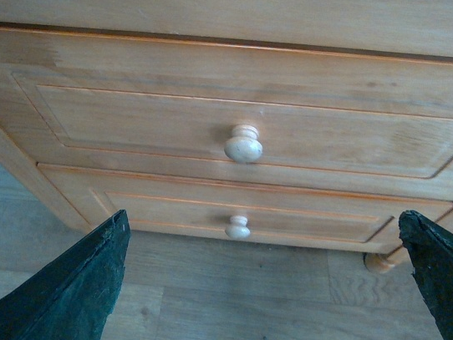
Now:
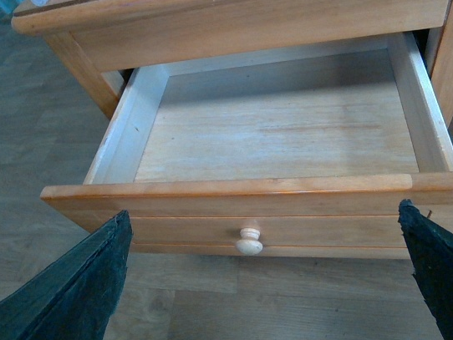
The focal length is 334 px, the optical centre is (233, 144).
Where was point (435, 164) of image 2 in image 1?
out of view
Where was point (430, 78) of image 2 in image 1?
out of view
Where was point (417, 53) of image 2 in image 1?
out of view
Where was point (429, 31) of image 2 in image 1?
out of view
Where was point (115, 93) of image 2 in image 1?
out of view
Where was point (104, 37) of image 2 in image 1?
out of view
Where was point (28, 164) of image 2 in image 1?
out of view
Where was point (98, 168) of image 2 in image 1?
out of view
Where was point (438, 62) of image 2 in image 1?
out of view
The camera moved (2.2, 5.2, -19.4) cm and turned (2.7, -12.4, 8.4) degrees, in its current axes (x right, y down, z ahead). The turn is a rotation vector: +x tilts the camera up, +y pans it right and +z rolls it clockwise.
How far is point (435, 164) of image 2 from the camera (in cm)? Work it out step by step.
In image 1: out of view, so can't triangulate
Depth by eye ~ 29.7 cm
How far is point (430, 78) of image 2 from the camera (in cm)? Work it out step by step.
In image 1: out of view, so can't triangulate
Depth by eye ~ 35.9 cm
